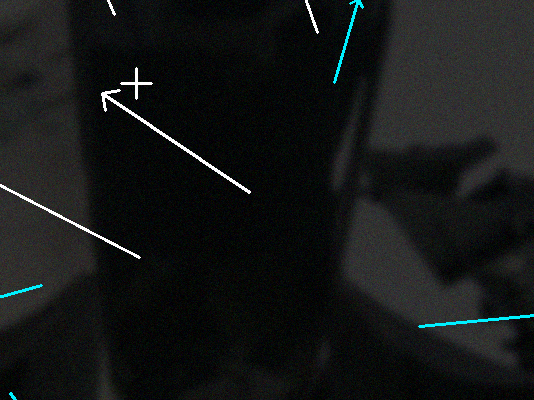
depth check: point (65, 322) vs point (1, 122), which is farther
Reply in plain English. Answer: Of point (65, 322) and point (1, 122), the more distant from the viewpoint is point (1, 122).
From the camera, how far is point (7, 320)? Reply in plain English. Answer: Seen from the camera, point (7, 320) lies at a depth of 33.5 centimeters.
